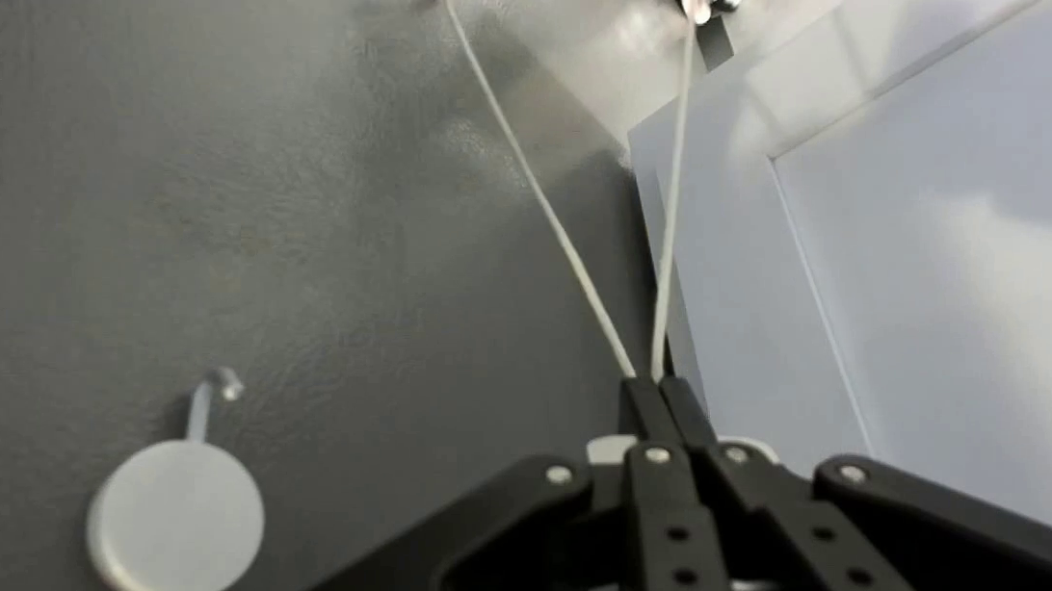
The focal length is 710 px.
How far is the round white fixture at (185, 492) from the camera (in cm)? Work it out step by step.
Physical span ≈ 3.3 cm
Endpoints: (142, 450), (255, 559)
Apparent span = √((255 - 142)² + (559 - 450)²) = 157 px
Distance from the camera = focal length · physical span / apparent span = 710 · 3.3 / 157 = 14.9 cm
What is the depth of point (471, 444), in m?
0.233
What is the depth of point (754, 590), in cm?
9.6
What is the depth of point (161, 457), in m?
0.148
